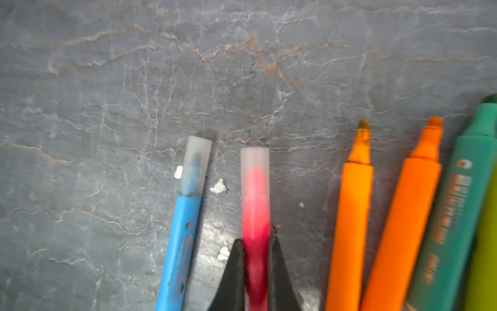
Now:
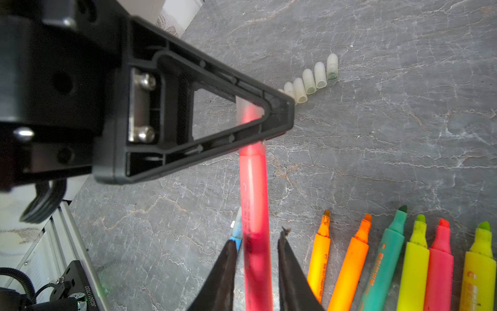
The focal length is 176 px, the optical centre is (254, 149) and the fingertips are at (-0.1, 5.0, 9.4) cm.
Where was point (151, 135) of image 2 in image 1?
out of view
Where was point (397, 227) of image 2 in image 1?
[487, 129]
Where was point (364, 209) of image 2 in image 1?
[419, 111]
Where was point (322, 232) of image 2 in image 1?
[362, 158]
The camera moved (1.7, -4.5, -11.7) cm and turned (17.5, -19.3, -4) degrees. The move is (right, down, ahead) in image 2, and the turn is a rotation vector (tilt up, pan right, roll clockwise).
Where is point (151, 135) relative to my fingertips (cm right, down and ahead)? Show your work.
In image 1: out of view, so can't triangulate
Depth ≈ 7.9 cm
Right of the camera = (x - centre x) · depth / focal length = (151 - 254) · 7.9 / 176 = -4.6 cm
Down from the camera = (y - centre y) · depth / focal length = (135 - 149) · 7.9 / 176 = -0.6 cm
From the fingertips = (right, down, depth) - fingertips = (-4.6, -0.6, 7.9) - (-0.1, 5.0, 9.4) = (-4.5, -5.6, -1.5) cm
Between the fingers? no
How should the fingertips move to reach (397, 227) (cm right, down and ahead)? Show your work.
In image 1: (487, 129)
Lens distortion: small
With the camera's turn undone = (487, 129) rotated by (-17.5, 19.3, 4) degrees = (824, 229)
Parallax in x = 824 - 397 = 427 px
Pixels from centre = 824 - 254 = 570 px
Depth = (focal length · move right - pixels from centre · move ahead) / parallax = (176 · 1.7 - 570 · (-11.7)) / 427 = (299.2 - (-6669)) / 427 = 6968.2 / 427 = 16.3 cm
Right of the camera ≈ 13.2 cm
Down from the camera ≈ 6.8 cm
From the fingertips = (right, down, depth) - fingertips = (13.2, 6.8, 16.3) - (-0.1, 5.0, 9.4) = (13.3, 1.8, 6.9) cm
Between the fingers? no
